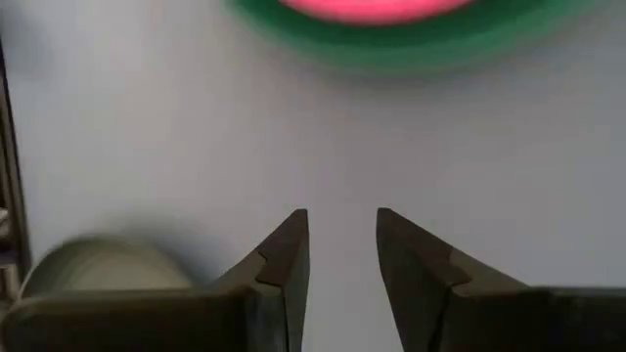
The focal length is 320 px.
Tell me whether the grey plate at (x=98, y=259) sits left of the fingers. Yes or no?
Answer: Yes.
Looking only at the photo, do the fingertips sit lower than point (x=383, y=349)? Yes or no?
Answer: No.
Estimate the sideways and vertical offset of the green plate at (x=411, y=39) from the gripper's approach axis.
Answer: 0.032 metres to the right and 0.063 metres up.
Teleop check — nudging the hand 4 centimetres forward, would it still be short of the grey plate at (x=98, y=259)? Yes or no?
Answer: Yes.
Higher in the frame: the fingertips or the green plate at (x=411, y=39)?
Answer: The green plate at (x=411, y=39).
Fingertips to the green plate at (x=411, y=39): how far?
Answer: 0.089 metres.
